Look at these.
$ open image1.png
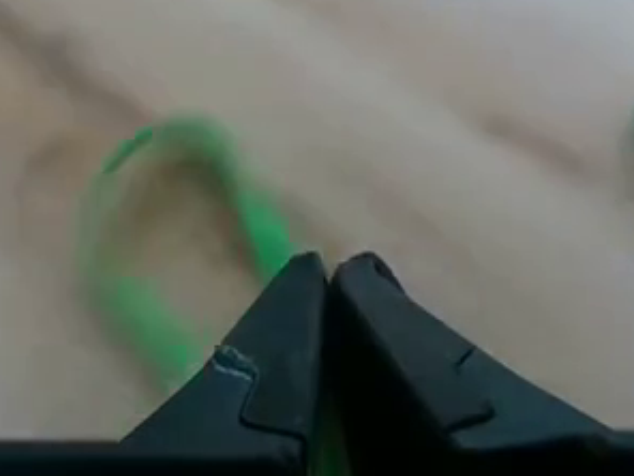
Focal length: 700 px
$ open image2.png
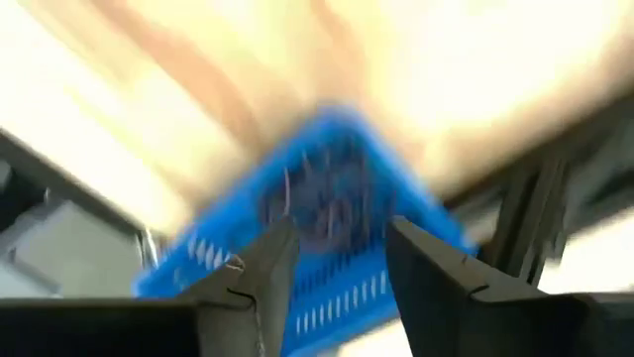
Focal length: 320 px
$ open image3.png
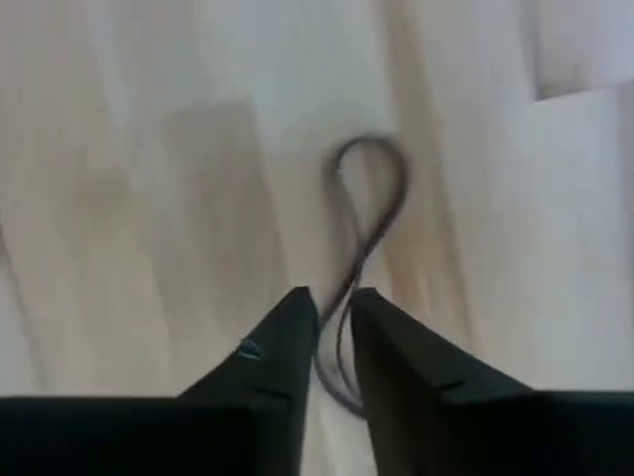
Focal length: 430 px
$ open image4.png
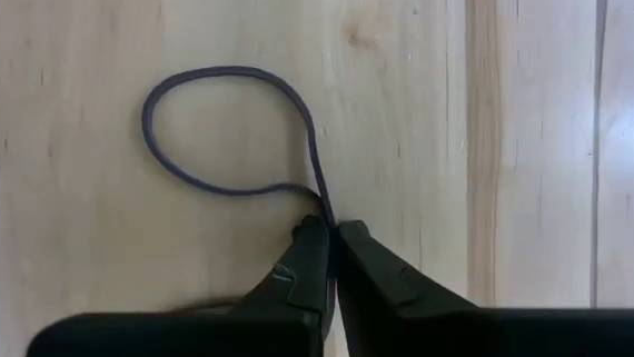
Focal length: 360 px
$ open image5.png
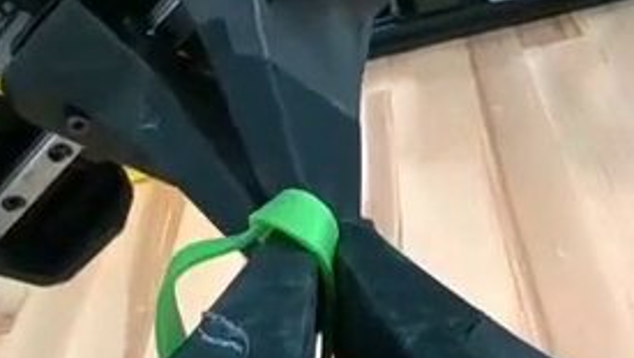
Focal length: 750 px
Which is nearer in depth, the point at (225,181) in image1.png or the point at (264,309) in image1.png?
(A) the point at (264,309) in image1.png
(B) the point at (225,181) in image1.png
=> A
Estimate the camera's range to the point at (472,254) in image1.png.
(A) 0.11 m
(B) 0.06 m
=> A
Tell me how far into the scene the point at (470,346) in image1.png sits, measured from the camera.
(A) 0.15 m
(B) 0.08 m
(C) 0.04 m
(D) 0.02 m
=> B
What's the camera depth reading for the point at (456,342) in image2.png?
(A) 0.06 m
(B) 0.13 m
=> A
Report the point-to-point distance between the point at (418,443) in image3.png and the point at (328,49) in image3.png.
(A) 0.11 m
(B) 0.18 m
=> A
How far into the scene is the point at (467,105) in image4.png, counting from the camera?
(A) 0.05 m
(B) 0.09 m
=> B
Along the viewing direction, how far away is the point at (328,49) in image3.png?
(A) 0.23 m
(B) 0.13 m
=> B
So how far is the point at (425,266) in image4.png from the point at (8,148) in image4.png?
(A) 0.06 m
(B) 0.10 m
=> B
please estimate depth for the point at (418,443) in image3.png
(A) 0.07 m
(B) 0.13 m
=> A
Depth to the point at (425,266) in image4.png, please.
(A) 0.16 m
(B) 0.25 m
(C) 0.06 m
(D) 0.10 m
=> D
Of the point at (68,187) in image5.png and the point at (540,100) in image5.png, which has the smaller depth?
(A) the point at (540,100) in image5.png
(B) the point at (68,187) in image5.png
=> B
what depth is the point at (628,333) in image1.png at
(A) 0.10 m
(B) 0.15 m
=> A
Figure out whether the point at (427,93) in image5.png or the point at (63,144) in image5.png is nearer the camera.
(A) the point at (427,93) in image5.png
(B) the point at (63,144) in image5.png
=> B
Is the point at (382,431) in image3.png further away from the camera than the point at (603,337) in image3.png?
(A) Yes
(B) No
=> B
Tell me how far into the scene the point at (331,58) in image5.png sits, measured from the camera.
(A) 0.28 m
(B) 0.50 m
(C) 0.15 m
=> C
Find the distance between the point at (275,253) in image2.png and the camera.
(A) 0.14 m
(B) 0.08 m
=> B
